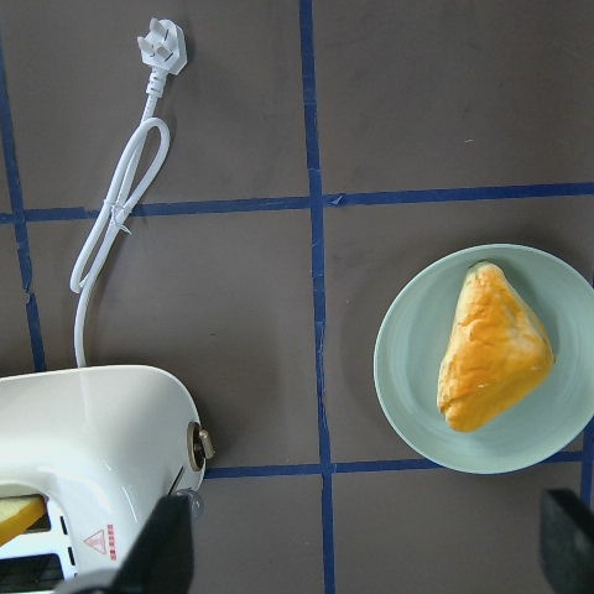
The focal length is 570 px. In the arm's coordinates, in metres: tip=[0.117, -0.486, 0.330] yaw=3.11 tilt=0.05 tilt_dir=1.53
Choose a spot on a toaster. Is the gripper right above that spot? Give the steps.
Toaster: at (98, 439)
Going straight down, the gripper lands at: (334, 308)
Offset right in the picture ≈ -0.154 m
Offset up in the picture ≈ -0.059 m
Picture right, in the arm's axes = (cos(yaw), sin(yaw)) = (cos(3.11), sin(3.11)) = (-1.000, 0.032)
Picture up, in the arm's axes = (-sin(yaw), cos(yaw)) = (-0.032, -1.000)
Move = offset right * picture right + offset up * picture up = -0.154 * (-1.000, 0.032) + (-0.059) * (-0.032, -1.000) = (0.156, 0.054) m
Target = tip + move = (0.117, -0.486) + (0.156, 0.054) = (0.273, -0.432) m
Distance to move = sqrt(0.156^2 + 0.054^2) = 0.165 m
Lined up (within 0.02 m)? 0.165 >= 0.02, so no
